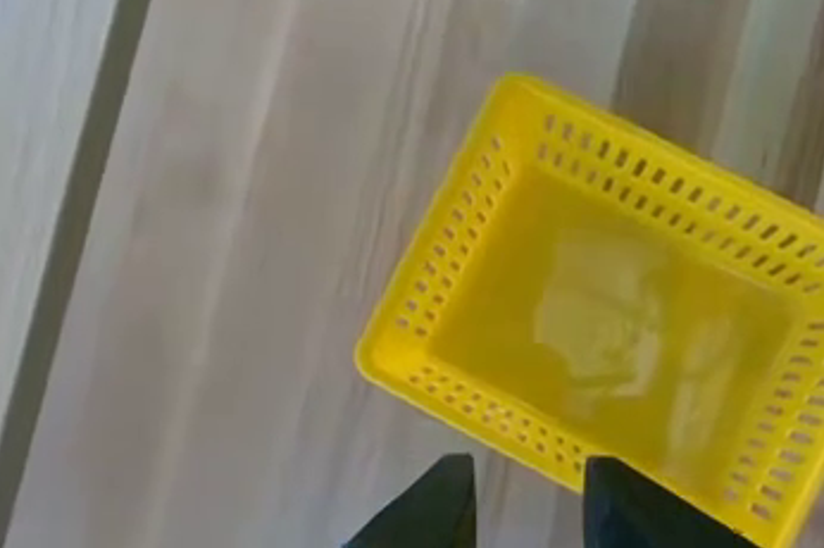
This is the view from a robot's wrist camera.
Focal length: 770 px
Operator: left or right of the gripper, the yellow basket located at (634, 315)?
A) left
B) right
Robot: B
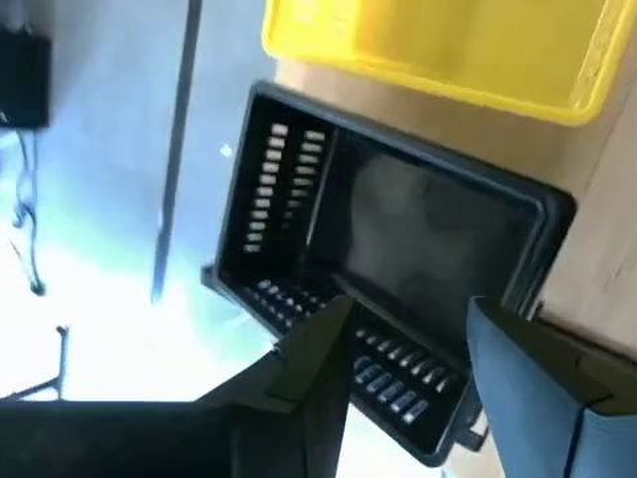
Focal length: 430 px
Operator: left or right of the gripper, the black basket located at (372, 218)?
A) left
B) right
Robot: A
